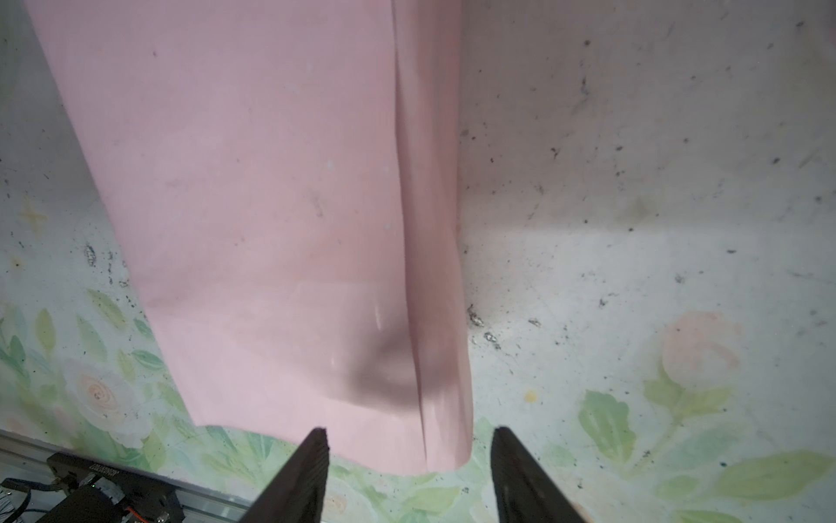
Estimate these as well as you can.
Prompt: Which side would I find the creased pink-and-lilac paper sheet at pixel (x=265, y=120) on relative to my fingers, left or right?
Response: left

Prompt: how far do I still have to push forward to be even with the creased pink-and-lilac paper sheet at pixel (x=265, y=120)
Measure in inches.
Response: 1.3 in

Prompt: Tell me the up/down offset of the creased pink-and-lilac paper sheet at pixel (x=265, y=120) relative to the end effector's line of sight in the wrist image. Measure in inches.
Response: up 3.4 in

